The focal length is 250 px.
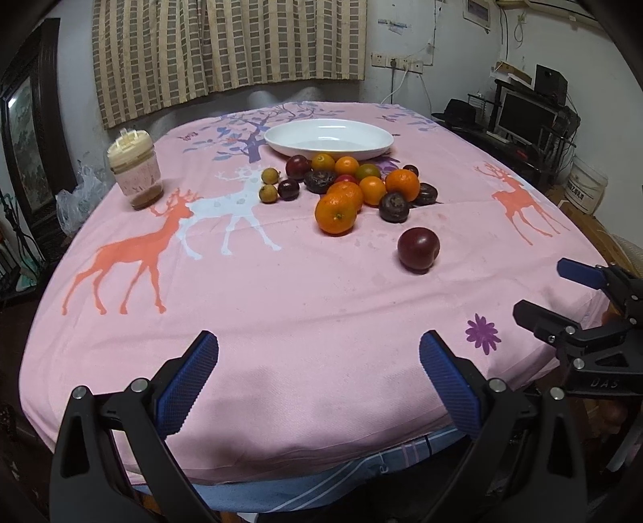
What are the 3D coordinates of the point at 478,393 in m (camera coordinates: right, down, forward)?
(0.052, 0.042, 0.060)

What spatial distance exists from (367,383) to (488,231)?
0.253 m

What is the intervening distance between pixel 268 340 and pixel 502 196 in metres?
0.429

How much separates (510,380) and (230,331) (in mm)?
234

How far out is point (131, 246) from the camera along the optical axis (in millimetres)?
260

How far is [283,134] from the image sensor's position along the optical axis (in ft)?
1.574

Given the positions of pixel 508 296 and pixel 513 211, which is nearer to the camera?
pixel 508 296

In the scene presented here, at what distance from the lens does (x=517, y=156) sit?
78.4 cm

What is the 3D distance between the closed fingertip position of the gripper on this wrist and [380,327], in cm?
6.3

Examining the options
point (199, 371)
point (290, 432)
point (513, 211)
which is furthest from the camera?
point (513, 211)

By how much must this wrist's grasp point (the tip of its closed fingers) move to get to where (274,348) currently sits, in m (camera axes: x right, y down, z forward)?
(-0.031, 0.024, 0.035)

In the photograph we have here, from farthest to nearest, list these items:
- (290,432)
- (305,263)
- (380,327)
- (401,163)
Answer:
(401,163)
(305,263)
(380,327)
(290,432)

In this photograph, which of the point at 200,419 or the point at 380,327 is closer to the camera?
the point at 200,419

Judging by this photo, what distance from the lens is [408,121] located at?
626 millimetres

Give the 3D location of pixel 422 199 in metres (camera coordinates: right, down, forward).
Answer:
(0.138, -0.087, 0.301)

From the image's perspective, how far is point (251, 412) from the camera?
0.432 feet

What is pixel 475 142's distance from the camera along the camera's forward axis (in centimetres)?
101.2

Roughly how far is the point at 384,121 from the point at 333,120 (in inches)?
8.46

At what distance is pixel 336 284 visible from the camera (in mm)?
216

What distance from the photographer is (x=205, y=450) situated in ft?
0.372

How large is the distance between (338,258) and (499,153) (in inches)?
47.16

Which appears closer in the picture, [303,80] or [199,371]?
[199,371]

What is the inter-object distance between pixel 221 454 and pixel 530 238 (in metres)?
0.429

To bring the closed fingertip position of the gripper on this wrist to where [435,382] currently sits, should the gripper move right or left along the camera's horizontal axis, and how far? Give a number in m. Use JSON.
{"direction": "right", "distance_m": 0.051}

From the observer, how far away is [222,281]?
22.0 cm

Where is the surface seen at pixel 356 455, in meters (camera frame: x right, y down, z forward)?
(0.026, 0.128, 0.129)

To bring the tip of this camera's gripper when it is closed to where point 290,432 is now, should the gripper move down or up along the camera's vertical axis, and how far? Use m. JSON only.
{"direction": "down", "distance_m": 0.067}
